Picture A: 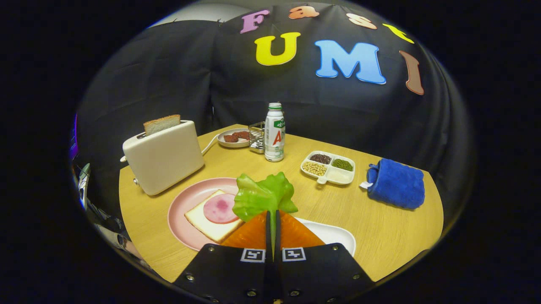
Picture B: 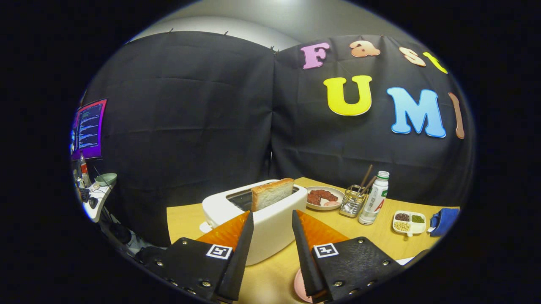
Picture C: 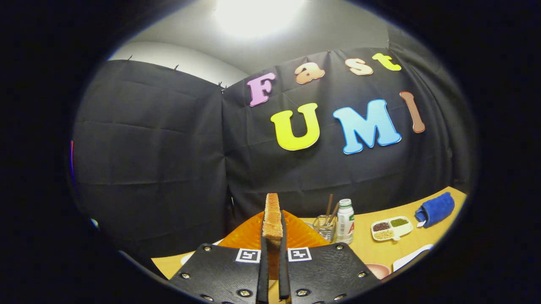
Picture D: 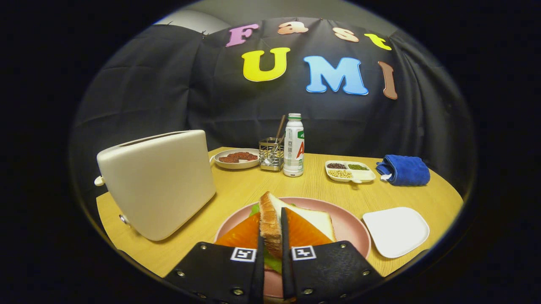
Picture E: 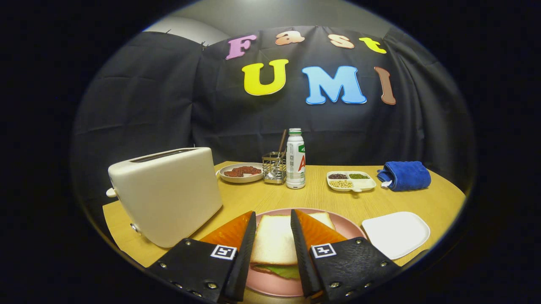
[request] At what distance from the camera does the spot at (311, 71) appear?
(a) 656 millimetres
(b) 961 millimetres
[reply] (a) 656 millimetres
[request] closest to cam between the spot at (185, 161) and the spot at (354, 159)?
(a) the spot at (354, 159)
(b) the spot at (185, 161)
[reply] (b) the spot at (185, 161)
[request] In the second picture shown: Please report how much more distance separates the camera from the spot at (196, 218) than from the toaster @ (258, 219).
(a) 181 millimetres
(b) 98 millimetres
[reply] (a) 181 millimetres
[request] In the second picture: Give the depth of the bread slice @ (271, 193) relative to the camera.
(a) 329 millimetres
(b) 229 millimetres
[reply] (b) 229 millimetres
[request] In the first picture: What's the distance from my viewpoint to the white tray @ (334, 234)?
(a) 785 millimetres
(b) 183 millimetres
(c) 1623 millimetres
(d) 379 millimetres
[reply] (b) 183 millimetres
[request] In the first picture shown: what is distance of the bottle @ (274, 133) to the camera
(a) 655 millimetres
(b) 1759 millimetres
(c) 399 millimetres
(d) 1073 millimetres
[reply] (c) 399 millimetres
